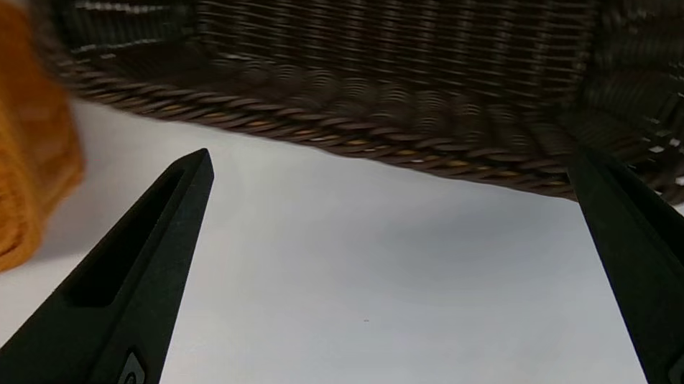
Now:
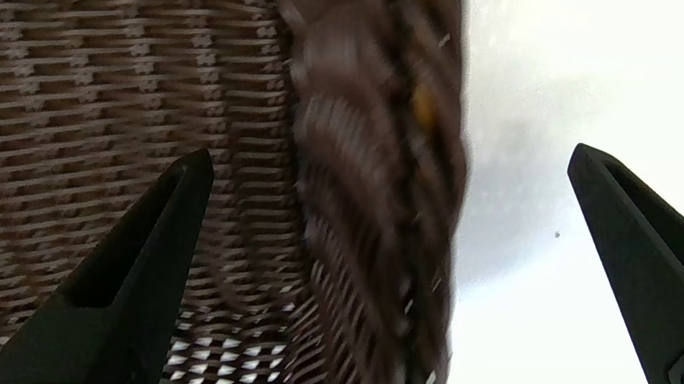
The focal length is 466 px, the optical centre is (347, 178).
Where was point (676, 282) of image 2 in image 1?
on the gripper
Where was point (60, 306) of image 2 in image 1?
on the gripper
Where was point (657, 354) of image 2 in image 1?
on the gripper
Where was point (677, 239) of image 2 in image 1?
on the gripper
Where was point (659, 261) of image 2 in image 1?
on the gripper
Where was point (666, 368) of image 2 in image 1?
on the gripper
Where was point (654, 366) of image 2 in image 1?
on the gripper
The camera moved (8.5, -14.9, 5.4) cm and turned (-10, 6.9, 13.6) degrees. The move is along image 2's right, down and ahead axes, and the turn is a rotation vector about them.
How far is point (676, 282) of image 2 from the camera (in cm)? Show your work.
In image 1: it moves with the camera, so can't triangulate
Estimated depth ≈ 8.0 cm
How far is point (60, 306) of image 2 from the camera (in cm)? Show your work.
In image 1: it moves with the camera, so can't triangulate
Estimated depth ≈ 7.4 cm
